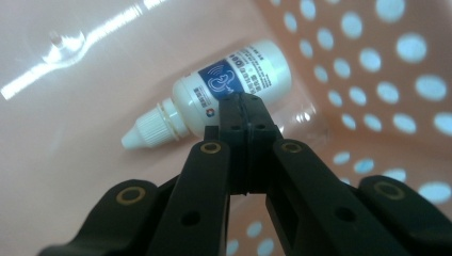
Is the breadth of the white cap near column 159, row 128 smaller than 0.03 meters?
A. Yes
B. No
A
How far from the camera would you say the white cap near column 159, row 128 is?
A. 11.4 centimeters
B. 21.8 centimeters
A
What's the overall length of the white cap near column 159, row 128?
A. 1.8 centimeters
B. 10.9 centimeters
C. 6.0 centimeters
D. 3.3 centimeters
D
